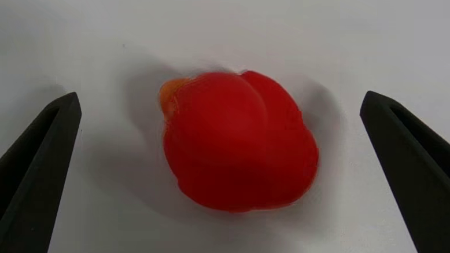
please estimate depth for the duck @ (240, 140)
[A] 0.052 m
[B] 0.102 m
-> B
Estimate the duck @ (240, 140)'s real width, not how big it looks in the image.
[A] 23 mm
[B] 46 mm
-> B
